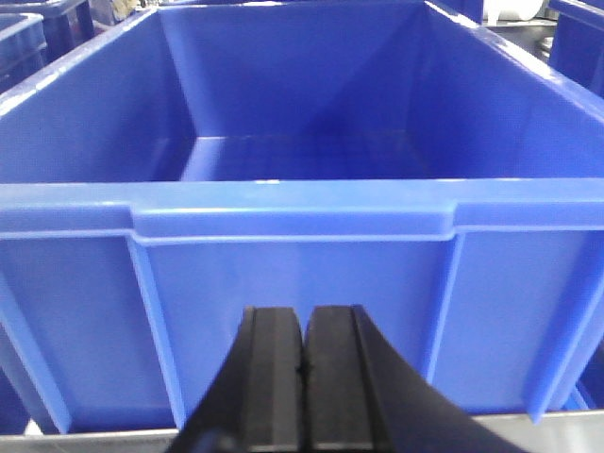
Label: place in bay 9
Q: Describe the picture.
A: A big, open blue plastic bin fills most of the view, with a dark gripper in front of it and more blue items behind.
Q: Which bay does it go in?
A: Bay 9
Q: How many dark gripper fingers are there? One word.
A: Two
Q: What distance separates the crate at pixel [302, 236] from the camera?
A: 18.8 cm.
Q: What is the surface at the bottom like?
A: It is a plain, light grey surface.
